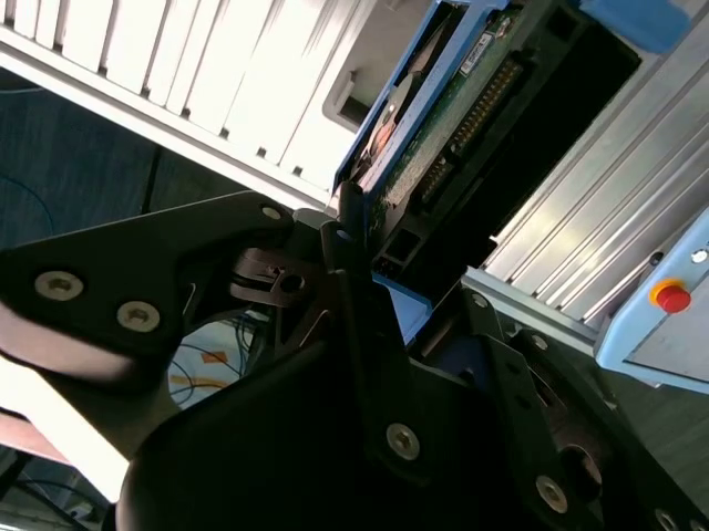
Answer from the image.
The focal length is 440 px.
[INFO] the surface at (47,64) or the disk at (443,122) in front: the disk at (443,122)
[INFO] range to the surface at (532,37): 9.7 centimeters
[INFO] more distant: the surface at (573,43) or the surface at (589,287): the surface at (589,287)
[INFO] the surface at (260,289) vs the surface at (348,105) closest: the surface at (260,289)
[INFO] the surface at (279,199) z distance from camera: 46.3 centimeters
